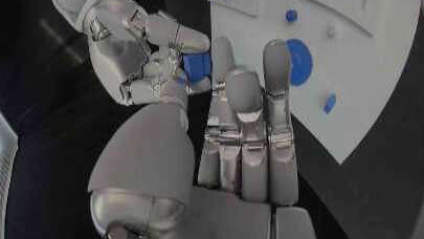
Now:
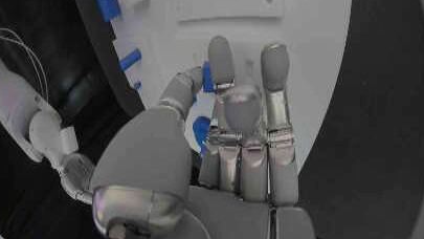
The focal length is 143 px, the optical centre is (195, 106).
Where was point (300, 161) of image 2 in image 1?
[376, 111]
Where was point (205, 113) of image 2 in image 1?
[299, 36]
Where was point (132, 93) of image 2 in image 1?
[199, 13]
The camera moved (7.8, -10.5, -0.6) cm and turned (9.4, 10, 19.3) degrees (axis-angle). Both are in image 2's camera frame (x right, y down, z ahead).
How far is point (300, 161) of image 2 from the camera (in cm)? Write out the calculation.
Match in image 1: (376, 111)
Lens distortion: too large to triangulate
Depth by eye ~ 14.1 cm
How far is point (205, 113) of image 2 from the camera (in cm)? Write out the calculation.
Match in image 1: (299, 36)
Lens distortion: too large to triangulate
Depth by eye ~ 21.7 cm
